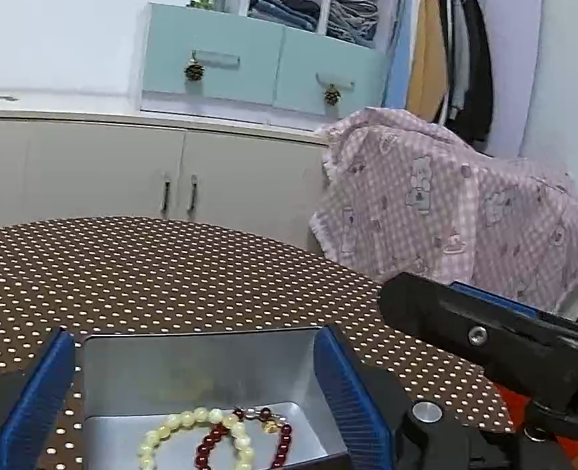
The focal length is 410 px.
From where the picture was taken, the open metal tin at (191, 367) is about 21.6 cm away.
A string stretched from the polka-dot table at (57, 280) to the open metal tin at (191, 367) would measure 18.8 cm.
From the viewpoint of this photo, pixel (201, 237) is 48.3 cm away.
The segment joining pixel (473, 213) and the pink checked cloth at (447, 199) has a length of 7.3 cm.
